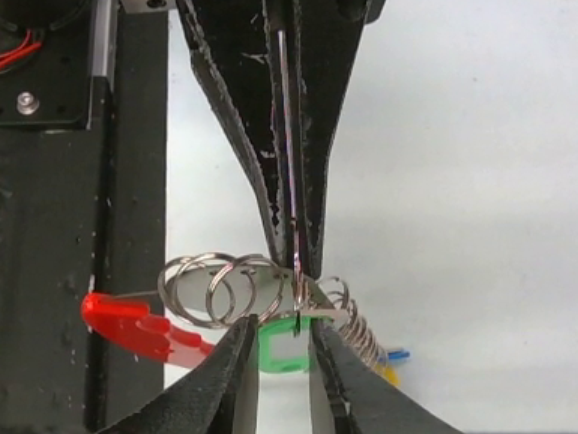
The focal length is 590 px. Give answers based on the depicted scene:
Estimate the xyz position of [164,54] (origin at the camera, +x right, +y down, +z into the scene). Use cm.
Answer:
(-8.8, -11.4, 42.5)

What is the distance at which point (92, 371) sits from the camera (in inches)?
12.72

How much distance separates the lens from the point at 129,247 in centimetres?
36.3

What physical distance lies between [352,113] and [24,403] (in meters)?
0.27

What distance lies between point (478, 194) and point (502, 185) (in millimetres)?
18

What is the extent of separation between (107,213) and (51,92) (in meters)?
0.09

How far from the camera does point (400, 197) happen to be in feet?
1.25

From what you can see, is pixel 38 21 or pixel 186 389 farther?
pixel 38 21

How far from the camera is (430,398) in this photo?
1.068 ft

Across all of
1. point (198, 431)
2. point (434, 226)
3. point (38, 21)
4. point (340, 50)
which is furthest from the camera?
point (38, 21)

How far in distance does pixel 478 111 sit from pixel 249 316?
31.0 centimetres

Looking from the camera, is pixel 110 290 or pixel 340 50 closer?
pixel 340 50

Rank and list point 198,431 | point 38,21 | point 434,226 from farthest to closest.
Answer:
point 38,21 > point 434,226 > point 198,431

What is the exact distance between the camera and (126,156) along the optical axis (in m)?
0.39

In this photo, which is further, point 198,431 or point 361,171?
point 361,171

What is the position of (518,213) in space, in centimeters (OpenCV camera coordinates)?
(14.8, -0.2, 37.9)

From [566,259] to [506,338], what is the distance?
6.9 cm

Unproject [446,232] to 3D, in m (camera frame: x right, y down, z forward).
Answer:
(0.099, 0.010, 0.371)

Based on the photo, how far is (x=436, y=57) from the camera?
0.43 meters

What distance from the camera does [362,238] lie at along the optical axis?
36.7 centimetres

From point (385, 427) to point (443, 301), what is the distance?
11.24 inches

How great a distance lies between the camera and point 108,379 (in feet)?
1.08

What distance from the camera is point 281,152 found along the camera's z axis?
0.15 m
